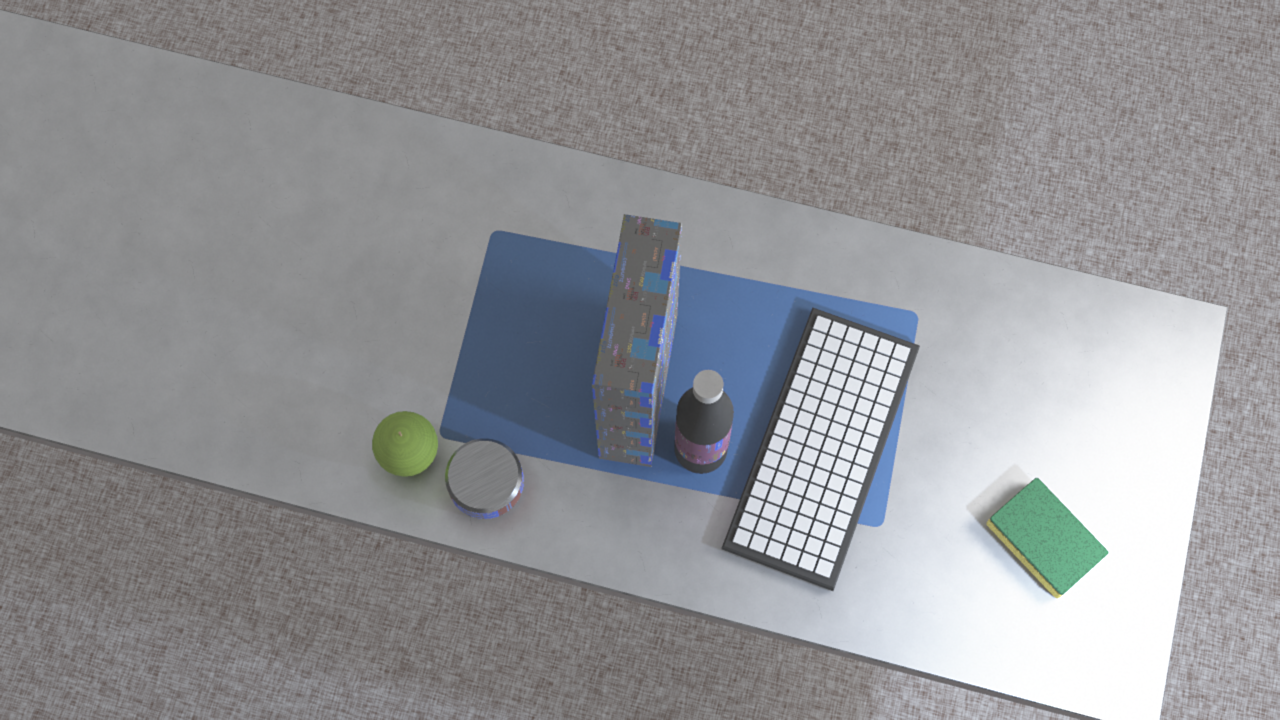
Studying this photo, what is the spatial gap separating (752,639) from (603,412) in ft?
3.582

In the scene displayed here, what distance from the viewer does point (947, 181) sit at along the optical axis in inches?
117.20

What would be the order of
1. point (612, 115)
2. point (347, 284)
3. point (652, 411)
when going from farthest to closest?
point (612, 115), point (347, 284), point (652, 411)

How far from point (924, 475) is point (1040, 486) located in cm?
12.7

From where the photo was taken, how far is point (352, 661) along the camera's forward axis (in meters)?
2.705

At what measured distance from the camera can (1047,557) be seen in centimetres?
182.9

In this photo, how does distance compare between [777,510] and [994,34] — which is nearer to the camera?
[777,510]

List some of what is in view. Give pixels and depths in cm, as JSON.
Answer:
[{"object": "can", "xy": [484, 478], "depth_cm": 185.0}, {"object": "box", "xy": [637, 339], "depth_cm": 165.3}]

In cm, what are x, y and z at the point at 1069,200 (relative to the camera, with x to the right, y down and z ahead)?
(75.4, -28.0, 296.4)

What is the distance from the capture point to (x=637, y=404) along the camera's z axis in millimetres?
1676

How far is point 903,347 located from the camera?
1.917 metres

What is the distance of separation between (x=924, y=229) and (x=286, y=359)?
1.376 m

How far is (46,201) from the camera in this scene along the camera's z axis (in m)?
1.998

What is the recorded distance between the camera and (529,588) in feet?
9.000

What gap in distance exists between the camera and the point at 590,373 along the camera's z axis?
1926 millimetres

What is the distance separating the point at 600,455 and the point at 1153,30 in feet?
5.572

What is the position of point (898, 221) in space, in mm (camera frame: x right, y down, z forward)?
(452, -242, 2952)
